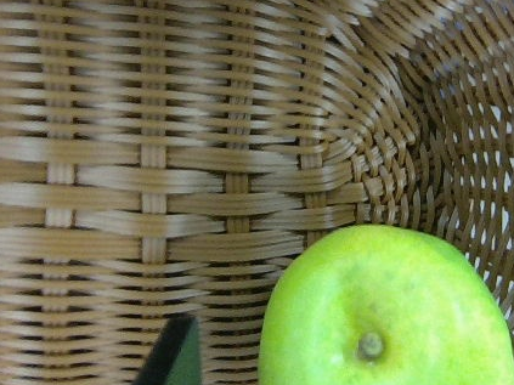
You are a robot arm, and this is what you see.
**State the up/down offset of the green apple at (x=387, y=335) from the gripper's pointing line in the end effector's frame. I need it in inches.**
down by 0.4 in

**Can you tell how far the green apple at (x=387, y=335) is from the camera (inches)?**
7.0 in

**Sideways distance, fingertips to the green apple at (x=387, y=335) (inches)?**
right by 0.3 in

